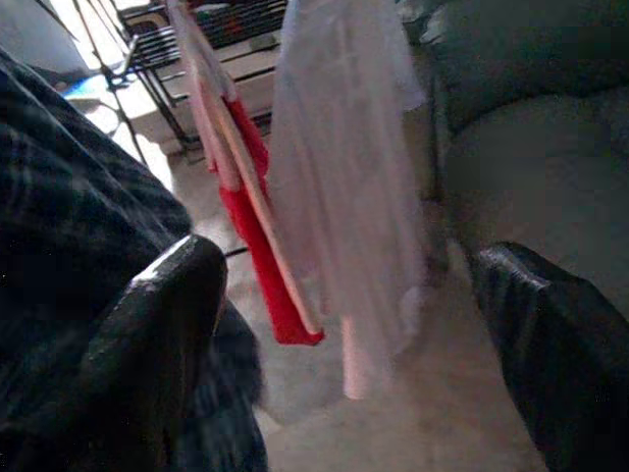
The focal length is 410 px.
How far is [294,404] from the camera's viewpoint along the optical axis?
33.96 inches

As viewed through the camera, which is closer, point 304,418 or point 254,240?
point 254,240

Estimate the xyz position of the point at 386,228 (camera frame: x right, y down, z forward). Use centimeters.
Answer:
(12.8, -1.3, 73.3)

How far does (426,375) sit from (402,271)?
0.730 feet

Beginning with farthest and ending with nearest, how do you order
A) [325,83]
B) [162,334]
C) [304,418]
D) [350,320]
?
[304,418] → [350,320] → [325,83] → [162,334]

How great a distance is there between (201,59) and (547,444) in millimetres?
488

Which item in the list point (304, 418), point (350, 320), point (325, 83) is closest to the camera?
point (325, 83)

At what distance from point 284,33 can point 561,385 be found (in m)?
0.472

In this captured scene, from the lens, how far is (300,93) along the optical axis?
1.507 feet

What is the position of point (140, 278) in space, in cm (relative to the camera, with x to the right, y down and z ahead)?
(-3.2, 0.8, 7.6)

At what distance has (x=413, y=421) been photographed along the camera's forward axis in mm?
797

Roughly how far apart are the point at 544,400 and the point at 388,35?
2.314 ft

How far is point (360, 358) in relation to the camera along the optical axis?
0.704 meters

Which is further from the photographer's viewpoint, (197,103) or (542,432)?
(197,103)

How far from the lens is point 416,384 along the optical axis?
2.733 feet

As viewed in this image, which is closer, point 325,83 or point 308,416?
point 325,83

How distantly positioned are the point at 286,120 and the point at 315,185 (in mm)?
87

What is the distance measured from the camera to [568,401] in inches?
2.67

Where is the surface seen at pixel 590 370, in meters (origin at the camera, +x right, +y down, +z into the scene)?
(0.042, 0.020, 0.062)

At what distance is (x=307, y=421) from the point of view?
83.5 centimetres

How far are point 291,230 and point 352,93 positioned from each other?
8.19 inches

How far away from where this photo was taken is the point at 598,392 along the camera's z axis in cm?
6.1

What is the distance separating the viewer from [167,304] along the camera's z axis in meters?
0.072
